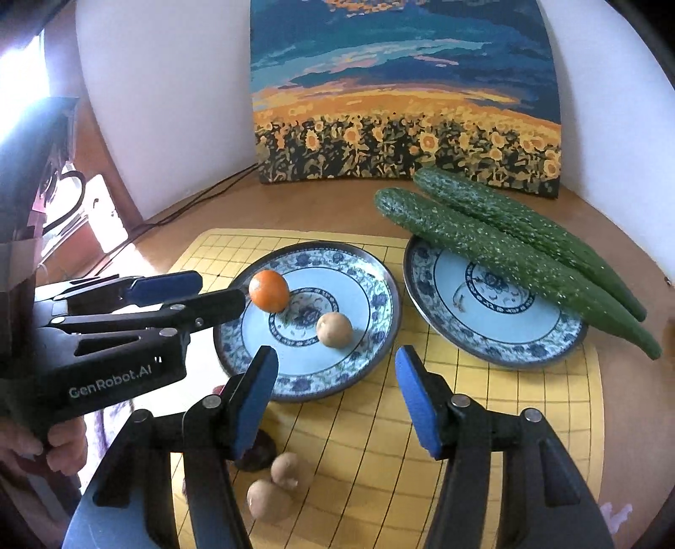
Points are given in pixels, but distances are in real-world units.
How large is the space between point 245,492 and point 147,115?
22.78 inches

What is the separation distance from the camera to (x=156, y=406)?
0.524ft

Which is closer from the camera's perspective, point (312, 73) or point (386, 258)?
point (386, 258)

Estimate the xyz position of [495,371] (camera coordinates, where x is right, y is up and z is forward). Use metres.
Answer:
(0.108, -0.060, 0.147)

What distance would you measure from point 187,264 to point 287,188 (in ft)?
0.63

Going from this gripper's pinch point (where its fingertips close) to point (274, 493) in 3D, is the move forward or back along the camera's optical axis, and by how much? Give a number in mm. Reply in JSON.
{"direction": "back", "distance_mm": 28}

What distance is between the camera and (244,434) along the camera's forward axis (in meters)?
0.07

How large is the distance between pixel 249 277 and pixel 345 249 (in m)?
0.09

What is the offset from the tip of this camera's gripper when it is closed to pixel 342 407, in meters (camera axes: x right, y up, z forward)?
(0.002, -0.042, 0.023)

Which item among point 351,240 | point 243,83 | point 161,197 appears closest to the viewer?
point 351,240

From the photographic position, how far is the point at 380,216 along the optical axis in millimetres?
291

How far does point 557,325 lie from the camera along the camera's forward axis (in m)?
0.15

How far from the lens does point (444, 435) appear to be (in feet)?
0.21

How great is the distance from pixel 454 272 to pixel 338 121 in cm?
27.6

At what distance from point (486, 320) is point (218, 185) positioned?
50.0 centimetres

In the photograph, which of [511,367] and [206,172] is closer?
[511,367]

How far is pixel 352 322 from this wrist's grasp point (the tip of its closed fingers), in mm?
62

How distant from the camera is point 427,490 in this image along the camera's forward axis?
10.6 centimetres

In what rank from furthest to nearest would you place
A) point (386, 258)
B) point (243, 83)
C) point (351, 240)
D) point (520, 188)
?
point (243, 83) > point (520, 188) > point (351, 240) > point (386, 258)

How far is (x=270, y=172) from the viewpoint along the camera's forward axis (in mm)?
394

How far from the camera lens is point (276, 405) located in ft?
0.52

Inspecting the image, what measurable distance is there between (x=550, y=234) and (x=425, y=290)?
0.12 m

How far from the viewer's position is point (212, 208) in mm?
390

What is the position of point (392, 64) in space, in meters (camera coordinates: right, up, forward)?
(0.075, 0.306, 0.263)

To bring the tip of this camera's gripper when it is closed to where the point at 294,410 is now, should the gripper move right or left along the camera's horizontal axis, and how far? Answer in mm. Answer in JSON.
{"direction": "left", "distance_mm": 29}

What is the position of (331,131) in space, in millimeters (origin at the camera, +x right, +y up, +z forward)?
(-10, 225, 337)

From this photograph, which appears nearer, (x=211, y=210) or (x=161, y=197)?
(x=211, y=210)
